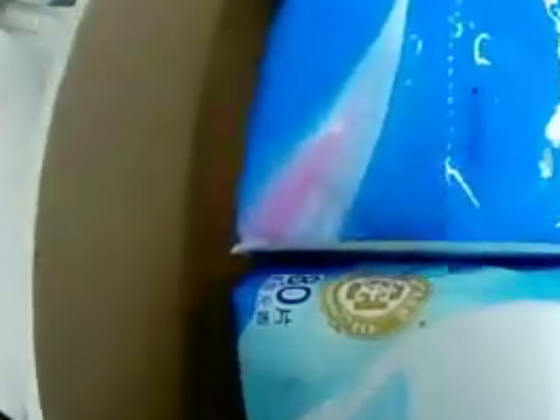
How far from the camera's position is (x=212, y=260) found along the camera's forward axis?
0.109m

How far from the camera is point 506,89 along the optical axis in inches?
2.84

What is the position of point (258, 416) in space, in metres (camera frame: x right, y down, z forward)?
(-0.006, 0.039, 0.079)

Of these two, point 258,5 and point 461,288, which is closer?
point 461,288

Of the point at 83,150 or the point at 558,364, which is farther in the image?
the point at 83,150

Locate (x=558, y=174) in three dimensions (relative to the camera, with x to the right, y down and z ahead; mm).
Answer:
(48, -8, 67)

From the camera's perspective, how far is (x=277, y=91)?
0.295ft

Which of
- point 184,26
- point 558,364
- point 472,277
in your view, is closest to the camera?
point 558,364

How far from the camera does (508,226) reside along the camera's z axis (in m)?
0.068

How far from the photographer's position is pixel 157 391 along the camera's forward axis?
0.282 feet

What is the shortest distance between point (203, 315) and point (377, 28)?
0.074 metres

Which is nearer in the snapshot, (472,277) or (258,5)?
(472,277)

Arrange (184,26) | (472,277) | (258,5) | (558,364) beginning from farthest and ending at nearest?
(258,5) > (184,26) > (472,277) > (558,364)

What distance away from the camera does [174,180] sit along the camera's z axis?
0.100 m

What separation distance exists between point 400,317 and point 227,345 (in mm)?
55

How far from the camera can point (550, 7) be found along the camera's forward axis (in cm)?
7.3

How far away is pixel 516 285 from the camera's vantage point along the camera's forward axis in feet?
0.210

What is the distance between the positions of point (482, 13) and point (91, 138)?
77 mm

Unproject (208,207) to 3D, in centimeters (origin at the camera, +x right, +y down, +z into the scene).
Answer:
(-1.8, -0.1, 11.0)

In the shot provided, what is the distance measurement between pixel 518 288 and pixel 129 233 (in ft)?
0.241

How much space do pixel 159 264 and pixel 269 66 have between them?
47mm

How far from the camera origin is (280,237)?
84mm

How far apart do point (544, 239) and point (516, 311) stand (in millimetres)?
19
